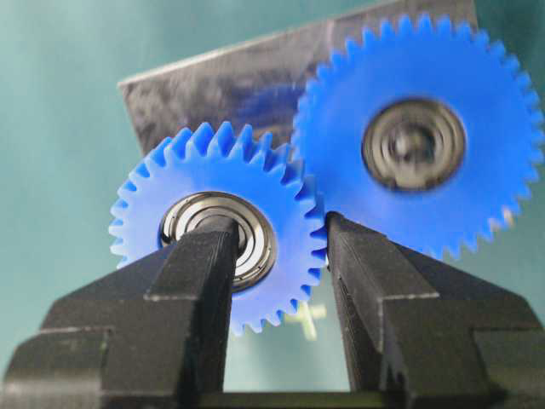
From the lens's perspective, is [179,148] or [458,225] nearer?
[179,148]

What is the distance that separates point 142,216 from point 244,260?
0.113ft

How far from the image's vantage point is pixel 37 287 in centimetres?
29.9

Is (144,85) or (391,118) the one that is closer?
(391,118)

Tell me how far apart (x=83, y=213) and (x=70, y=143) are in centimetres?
3.6

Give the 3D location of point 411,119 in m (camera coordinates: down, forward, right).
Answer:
(-0.031, 0.184, 0.047)

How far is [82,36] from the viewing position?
0.836 feet

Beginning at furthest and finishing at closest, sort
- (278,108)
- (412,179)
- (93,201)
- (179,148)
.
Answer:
(93,201), (278,108), (412,179), (179,148)

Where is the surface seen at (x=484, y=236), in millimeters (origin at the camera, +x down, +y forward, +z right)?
(8, 191, 75)

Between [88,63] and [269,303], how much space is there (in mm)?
154

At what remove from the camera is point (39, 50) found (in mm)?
260

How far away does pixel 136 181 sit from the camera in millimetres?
169

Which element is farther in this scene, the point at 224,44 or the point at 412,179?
the point at 224,44

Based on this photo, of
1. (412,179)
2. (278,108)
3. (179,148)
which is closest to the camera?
(179,148)

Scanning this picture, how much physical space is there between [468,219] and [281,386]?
153mm

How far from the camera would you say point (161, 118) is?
23.7 centimetres

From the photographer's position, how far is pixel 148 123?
0.238 meters

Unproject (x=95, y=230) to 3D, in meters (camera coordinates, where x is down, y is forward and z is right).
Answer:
(0.009, 0.284, -0.089)

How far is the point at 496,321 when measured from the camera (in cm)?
8.8

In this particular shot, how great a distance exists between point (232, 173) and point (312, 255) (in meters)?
0.035

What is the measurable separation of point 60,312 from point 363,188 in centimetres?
12.5

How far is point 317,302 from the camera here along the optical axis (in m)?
0.278

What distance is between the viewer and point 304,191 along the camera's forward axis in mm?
169
